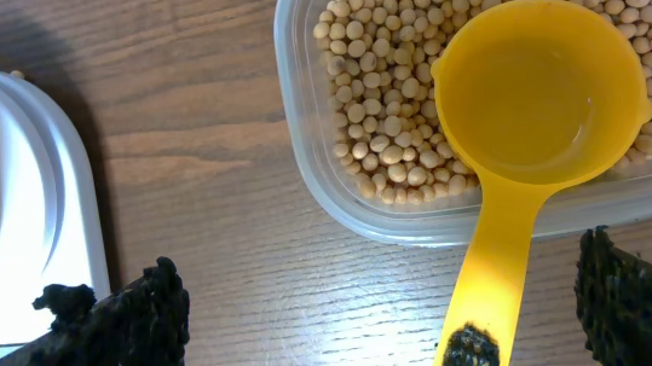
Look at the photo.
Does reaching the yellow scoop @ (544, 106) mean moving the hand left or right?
Right
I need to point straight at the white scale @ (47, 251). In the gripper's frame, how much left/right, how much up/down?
Left: 174 mm / down: 68 mm
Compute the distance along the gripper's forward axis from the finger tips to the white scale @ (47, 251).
Approximately 95 mm
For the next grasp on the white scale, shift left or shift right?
Left
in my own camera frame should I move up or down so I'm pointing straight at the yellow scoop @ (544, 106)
Up
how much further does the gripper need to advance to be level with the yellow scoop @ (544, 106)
Approximately 68 mm
